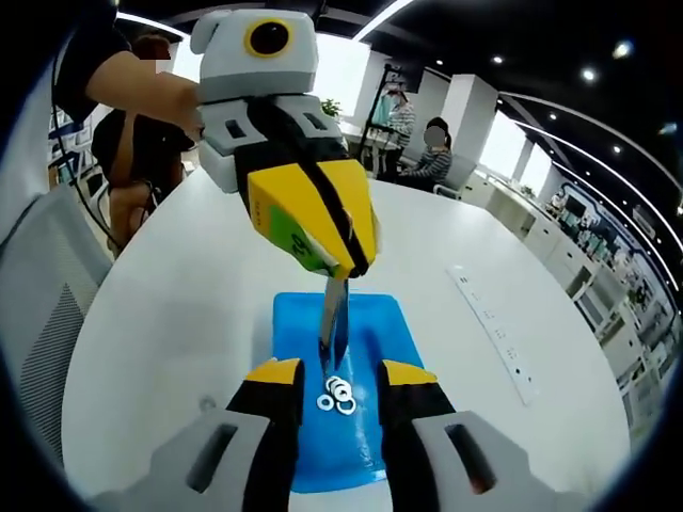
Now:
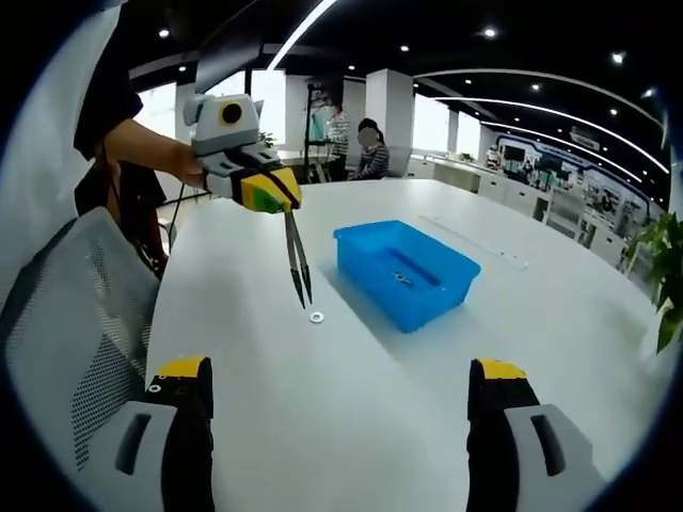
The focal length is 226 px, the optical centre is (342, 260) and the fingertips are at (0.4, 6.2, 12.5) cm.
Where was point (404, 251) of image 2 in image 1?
[384, 344]
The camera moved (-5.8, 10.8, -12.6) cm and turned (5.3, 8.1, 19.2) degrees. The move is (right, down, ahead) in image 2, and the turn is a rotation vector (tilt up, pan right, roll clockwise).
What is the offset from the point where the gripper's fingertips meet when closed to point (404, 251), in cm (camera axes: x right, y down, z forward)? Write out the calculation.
Same point in image 1: (384, 344)
Lens distortion: small
With the camera's turn undone = (384, 344) rotated by (-5.3, -8.1, -19.2) degrees = (382, 352)
Parallax in y = 352 − 251 = 101 px
Pixels from centre = 352 − 260 = 92 px
Depth = (focal length × move down − pixels from centre × move ahead) / parallax = (226 × 10.8 − 92 × (-12.6)) / 101 = (2440.8 − (-1159.2)) / 101 = 3600 / 101 = 35.6 cm
Right of the camera ≈ 10.1 cm
Down from the camera ≈ -1.5 cm
Offset = (right, down, depth) − fingertips = (10.1, -1.5, 35.6) − (0.4, 6.2, 12.5) = (9.7, -7.7, 23.1) cm
If I closed now, would that point be between the fingertips? no
